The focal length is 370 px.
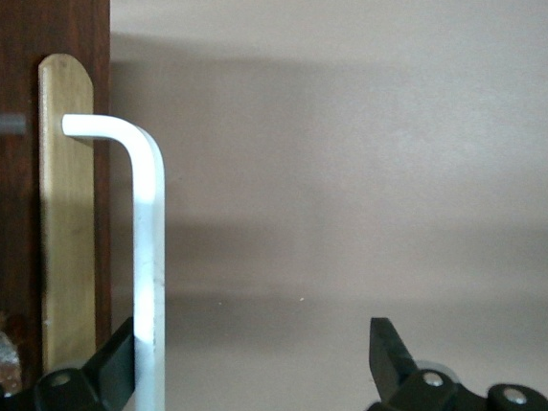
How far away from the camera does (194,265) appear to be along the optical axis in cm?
28.1

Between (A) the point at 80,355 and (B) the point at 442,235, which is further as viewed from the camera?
(B) the point at 442,235

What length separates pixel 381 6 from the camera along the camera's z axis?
25.9 cm

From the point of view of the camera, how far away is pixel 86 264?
0.147 meters

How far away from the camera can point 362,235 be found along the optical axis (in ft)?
0.880

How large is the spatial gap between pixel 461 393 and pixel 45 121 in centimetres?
15.8

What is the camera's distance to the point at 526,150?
0.255 meters

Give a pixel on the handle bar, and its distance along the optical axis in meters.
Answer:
(148, 285), 0.130 meters

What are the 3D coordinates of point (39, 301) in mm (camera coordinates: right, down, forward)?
(-81, 33, 130)

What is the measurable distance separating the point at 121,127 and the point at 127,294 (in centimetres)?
18.9

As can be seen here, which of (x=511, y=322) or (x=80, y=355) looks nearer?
(x=80, y=355)

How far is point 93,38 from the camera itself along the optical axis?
153 mm

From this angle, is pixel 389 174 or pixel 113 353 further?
pixel 389 174

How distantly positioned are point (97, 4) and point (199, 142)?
0.419 feet

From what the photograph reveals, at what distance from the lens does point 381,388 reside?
0.133 meters

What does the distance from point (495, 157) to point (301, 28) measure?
167mm

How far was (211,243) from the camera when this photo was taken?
0.914 ft

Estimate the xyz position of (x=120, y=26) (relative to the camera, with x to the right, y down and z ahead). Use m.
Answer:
(-0.115, -0.134, 0.277)
